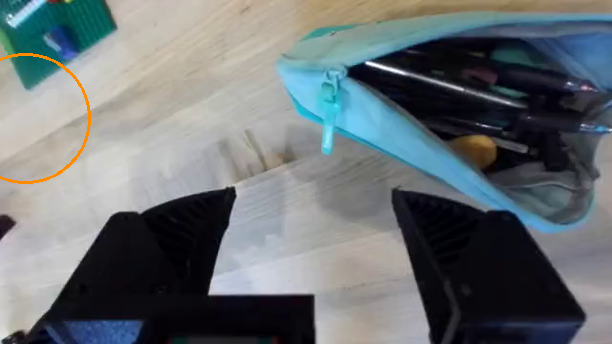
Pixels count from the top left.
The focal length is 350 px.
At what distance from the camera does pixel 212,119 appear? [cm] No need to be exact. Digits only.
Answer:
35
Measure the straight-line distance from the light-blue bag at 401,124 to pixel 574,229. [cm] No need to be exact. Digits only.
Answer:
18
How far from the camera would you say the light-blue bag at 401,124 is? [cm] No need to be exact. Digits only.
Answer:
21
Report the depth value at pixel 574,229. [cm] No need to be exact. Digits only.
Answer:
28
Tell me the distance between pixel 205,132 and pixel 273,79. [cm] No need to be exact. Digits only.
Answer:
9
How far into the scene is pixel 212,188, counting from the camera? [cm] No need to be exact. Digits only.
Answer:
37
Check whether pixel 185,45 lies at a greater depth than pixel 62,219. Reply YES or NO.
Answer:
NO
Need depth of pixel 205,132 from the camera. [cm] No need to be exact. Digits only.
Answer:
36
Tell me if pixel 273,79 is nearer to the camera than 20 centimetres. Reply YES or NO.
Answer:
NO
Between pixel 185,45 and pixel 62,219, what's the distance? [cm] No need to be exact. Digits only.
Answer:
30
